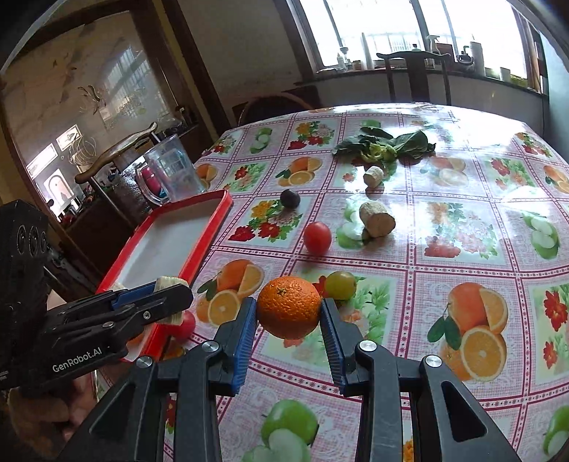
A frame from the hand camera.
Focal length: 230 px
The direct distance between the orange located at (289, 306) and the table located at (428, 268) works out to 0.153 m.
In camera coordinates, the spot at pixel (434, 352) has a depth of 0.125 m.
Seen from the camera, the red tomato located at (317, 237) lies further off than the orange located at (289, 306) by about 0.118 m.
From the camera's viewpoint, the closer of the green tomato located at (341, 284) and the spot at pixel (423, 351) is the spot at pixel (423, 351).
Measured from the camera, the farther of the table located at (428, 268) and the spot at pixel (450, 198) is the spot at pixel (450, 198).
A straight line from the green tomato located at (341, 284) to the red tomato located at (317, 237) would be 0.060 m long.
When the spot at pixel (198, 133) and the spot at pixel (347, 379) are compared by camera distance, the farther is the spot at pixel (198, 133).
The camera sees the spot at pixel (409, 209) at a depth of 0.245 m.
